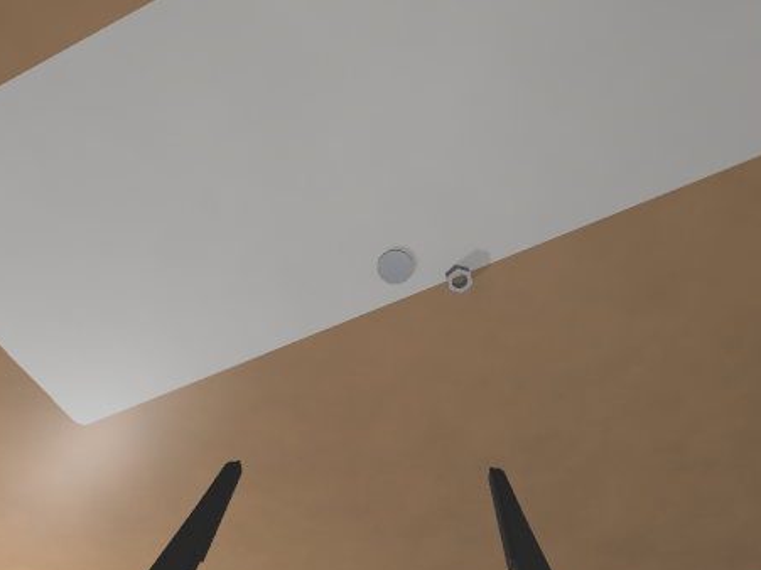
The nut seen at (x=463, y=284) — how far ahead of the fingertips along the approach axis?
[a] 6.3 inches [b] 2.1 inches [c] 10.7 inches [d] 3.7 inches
a
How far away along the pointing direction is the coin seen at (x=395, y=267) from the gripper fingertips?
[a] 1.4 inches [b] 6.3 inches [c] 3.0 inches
b
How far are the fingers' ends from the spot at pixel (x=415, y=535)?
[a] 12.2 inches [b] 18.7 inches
a
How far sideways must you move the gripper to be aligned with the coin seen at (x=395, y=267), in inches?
right by 0.3 inches
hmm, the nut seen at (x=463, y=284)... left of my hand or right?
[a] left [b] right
b
